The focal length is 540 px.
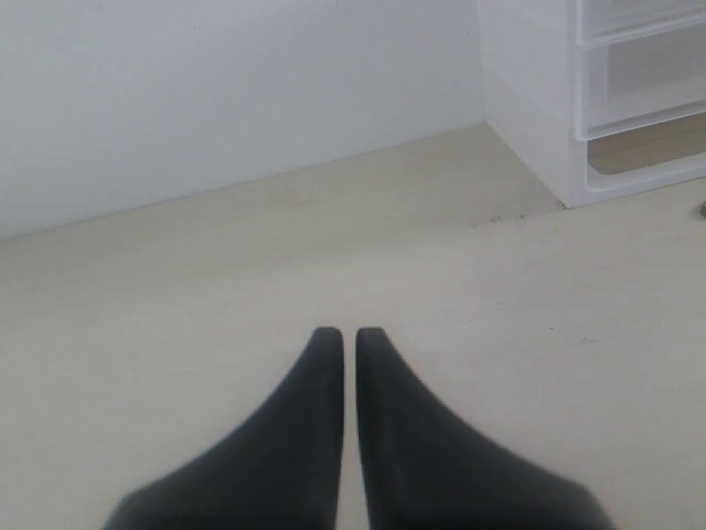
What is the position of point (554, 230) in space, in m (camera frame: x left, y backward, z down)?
(-0.138, -0.370, -0.007)

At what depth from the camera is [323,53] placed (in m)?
0.503

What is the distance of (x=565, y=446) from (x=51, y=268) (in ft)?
1.483

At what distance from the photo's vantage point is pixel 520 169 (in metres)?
0.452

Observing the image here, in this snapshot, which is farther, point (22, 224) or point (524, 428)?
point (22, 224)

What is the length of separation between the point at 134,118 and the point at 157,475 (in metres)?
0.361

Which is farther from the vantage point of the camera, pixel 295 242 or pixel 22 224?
pixel 22 224

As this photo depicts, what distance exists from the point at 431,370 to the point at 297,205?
0.794 feet

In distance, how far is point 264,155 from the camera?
0.552m

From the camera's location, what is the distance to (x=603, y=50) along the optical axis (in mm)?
350

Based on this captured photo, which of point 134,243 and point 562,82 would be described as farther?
point 134,243

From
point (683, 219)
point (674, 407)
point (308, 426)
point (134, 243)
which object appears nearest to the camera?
point (308, 426)

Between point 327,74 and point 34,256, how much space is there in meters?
0.331

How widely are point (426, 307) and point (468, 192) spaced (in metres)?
0.143

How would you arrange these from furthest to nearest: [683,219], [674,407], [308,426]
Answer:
1. [683,219]
2. [674,407]
3. [308,426]

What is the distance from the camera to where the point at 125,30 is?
48.2cm

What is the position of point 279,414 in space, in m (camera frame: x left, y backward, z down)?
(0.010, -0.079, 0.025)

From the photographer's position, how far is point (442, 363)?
0.290 m

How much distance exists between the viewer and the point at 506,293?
32.5 centimetres

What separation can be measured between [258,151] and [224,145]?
0.034m

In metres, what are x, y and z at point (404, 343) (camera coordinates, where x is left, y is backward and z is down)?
(-0.030, -0.309, 0.059)

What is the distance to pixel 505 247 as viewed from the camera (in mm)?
365

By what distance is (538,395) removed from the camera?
0.852 ft
